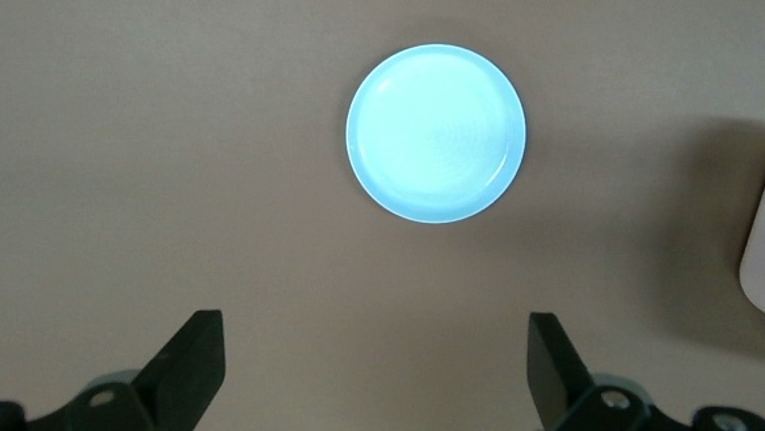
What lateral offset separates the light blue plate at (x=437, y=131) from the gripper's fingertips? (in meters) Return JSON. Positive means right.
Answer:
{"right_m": 0.04}
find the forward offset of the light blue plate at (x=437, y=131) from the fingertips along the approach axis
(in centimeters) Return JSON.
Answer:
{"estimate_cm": 39}
